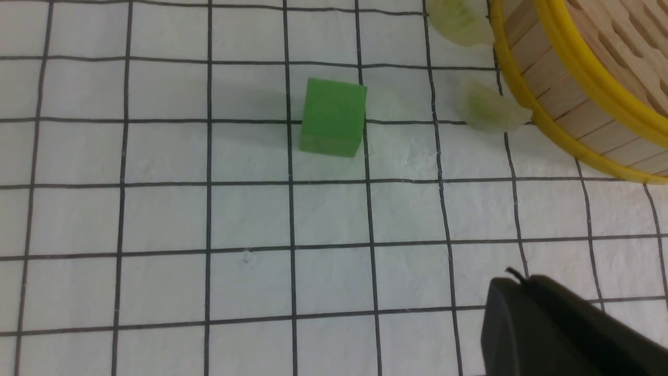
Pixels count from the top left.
1. Checking: how far is the surface at (359, 108) from my camera right now? Give it in centimetres. Roughly is fine. Just the number.
27
2. What is the distance between the camera and the surface at (21, 237)? Give it in centimetres. Roughly is fine. Just the number.
26
3. Okay, the surface at (543, 283) versus the surface at (27, 359): which one's closer to the camera?
surface at (543, 283)
